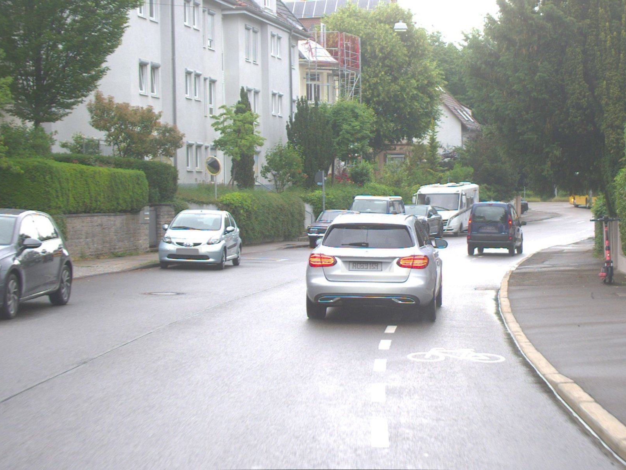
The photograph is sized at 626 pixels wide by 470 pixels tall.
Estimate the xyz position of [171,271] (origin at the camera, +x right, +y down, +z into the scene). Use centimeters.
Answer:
(-320, 81, 3027)

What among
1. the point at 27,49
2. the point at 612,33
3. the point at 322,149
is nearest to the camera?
the point at 612,33

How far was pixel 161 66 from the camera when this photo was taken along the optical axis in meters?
49.5

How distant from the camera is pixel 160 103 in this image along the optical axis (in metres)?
42.8

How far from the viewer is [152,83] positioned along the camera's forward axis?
160 feet

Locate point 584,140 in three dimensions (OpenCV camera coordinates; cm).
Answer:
(633, -219, 3120)

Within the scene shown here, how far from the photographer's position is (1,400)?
10158mm

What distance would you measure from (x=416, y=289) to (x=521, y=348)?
8.28 feet

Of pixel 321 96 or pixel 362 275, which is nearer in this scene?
pixel 362 275

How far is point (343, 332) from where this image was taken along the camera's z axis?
1659cm

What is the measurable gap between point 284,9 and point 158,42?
17.8m

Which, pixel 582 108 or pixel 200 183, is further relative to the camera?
pixel 200 183

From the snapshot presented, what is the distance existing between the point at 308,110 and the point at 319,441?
5437cm

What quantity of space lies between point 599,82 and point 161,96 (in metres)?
23.0

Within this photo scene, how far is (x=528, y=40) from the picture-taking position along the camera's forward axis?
1231 inches

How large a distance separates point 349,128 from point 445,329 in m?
47.7

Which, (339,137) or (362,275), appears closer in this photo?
(362,275)

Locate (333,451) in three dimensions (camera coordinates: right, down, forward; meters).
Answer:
(0.13, 1.34, 8.34)

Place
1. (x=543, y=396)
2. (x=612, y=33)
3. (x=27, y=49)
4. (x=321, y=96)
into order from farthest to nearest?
1. (x=321, y=96)
2. (x=27, y=49)
3. (x=612, y=33)
4. (x=543, y=396)

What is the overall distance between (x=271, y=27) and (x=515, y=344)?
49.4m

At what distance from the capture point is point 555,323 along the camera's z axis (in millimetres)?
17723

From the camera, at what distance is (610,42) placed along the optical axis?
28.9 meters

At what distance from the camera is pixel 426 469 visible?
25.9 ft
